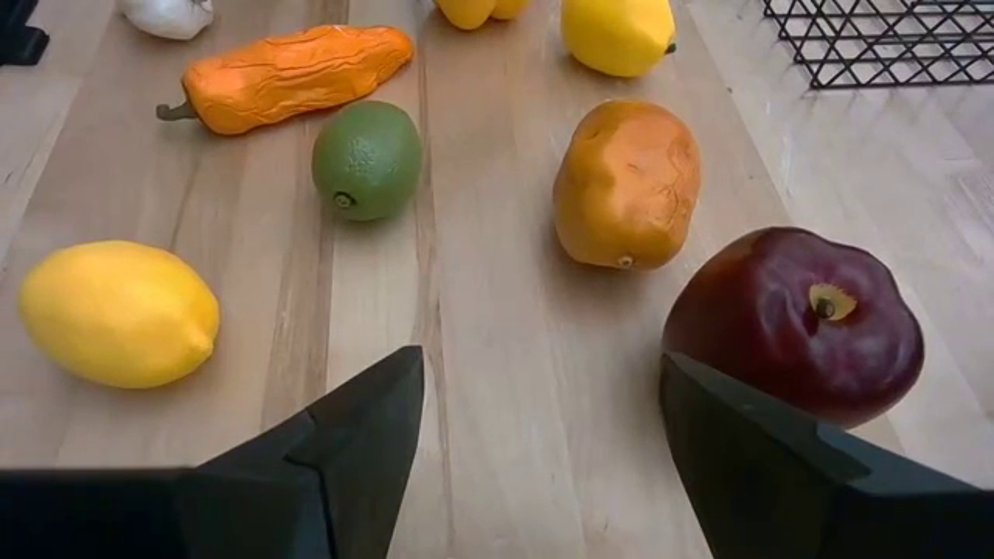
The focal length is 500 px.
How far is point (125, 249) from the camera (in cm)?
17.8
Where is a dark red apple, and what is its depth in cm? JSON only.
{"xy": [792, 315], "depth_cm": 14.7}
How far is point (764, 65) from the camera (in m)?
0.329
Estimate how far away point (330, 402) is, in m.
0.075
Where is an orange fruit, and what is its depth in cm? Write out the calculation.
Position in the image: (626, 191)
Edge pixels: (561, 167), (694, 204)
Size in pixels = √((694 - 561)² + (204 - 167)²) = 138 px
Physical size ≈ 5.7 cm
Distance = focal length · physical size / size in pixels = 500 · 5.7 / 138 = 20.7 cm
